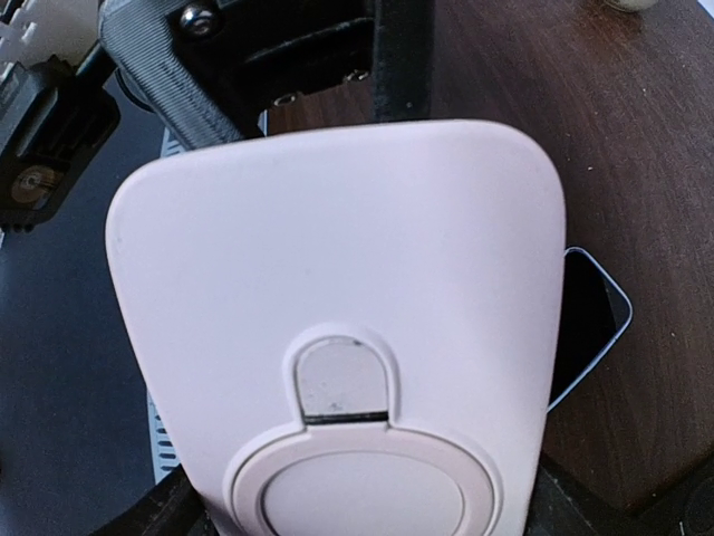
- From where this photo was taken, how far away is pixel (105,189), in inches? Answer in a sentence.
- The depth of pixel (105,189) is 14.4 inches.
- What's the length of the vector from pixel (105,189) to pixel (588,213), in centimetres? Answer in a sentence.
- Pixel (105,189) and pixel (588,213) sit about 49.9 centimetres from each other.
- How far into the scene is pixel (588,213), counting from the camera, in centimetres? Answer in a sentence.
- Pixel (588,213) appears at a camera distance of 27.6 centimetres.
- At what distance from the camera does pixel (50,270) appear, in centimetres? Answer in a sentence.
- From where the picture was taken, pixel (50,270) is about 34.6 centimetres away.
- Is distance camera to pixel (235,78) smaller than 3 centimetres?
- No
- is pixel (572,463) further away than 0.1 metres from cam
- Yes
